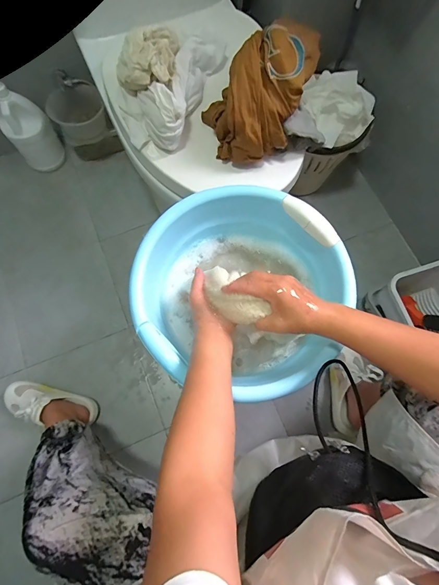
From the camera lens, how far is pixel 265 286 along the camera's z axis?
0.407 m

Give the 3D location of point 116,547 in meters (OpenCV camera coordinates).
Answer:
(-0.135, 0.335, 0.411)

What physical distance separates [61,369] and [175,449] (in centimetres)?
71.8

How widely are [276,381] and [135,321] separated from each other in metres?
0.227

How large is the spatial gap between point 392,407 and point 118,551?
1.516 feet

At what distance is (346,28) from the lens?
83.6 centimetres

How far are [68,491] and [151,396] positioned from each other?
0.412 metres

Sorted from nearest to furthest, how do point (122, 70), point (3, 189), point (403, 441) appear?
point (403, 441) → point (122, 70) → point (3, 189)

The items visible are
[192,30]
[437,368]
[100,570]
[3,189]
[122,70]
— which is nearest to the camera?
[437,368]

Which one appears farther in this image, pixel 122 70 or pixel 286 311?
pixel 122 70

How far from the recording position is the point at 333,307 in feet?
1.388

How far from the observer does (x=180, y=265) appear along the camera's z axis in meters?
0.597

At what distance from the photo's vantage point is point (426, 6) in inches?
28.65

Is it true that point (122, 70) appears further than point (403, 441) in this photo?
Yes

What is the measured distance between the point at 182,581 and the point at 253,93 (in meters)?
0.578

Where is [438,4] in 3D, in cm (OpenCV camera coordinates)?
(49.5, -65.2, 70.8)

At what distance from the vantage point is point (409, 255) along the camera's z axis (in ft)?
3.237

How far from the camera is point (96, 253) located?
1019 millimetres

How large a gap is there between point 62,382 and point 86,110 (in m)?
0.809

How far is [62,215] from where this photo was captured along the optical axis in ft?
3.517

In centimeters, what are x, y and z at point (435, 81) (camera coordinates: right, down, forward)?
(59.1, -57.8, 85.6)

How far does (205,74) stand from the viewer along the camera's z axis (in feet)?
2.007

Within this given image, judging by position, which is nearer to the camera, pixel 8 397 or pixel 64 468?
pixel 64 468
